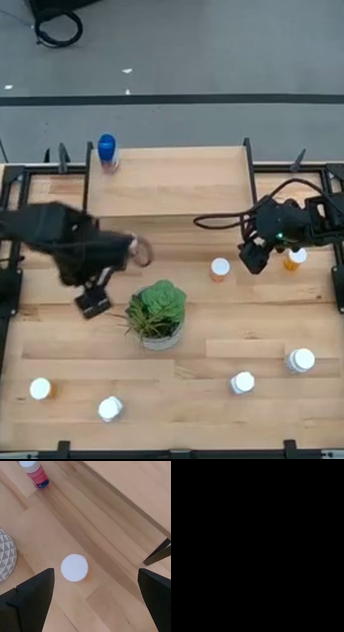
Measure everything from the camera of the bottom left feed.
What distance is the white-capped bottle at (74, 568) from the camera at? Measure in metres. 0.251 m.
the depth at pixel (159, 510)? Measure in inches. 7.0 in.
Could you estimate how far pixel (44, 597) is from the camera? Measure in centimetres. 8.6 cm.
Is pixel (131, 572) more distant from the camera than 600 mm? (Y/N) N.
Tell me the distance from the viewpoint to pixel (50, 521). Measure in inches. 13.8 in.
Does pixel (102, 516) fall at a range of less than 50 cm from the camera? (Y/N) Y.
